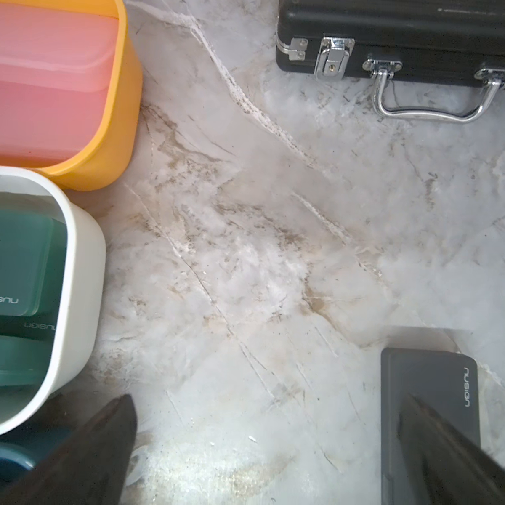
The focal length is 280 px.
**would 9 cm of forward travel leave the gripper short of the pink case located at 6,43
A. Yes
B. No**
A. Yes

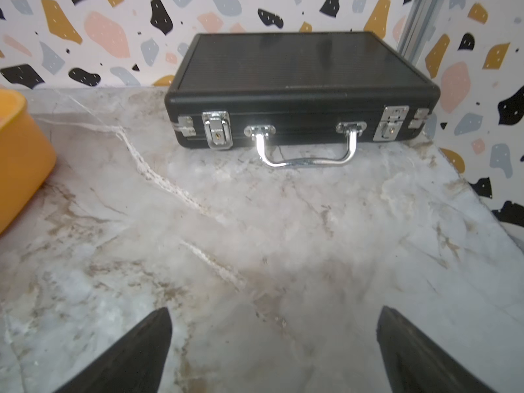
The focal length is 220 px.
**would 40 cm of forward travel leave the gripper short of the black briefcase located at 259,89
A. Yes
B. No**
B. No

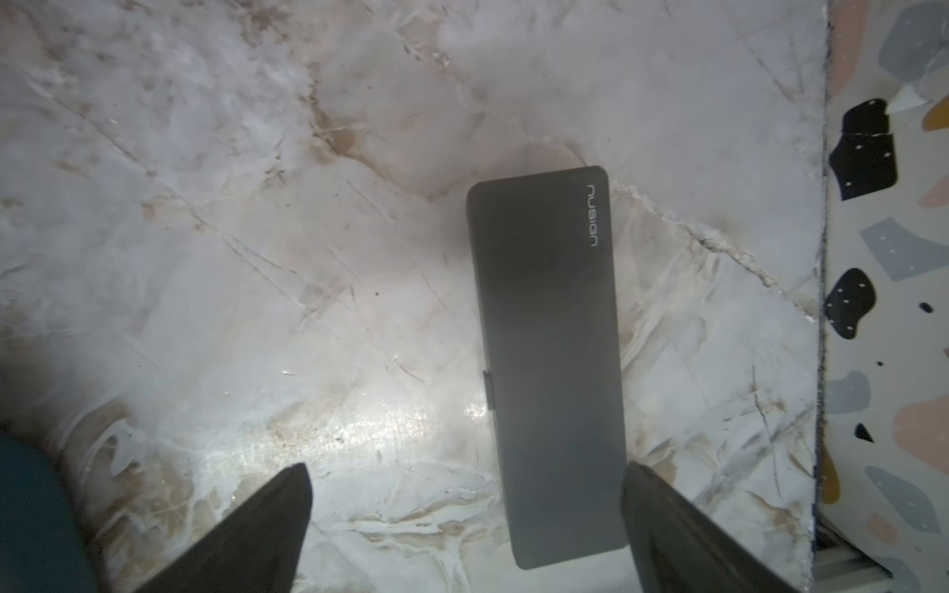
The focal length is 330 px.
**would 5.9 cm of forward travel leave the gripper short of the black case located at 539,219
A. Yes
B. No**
A. Yes

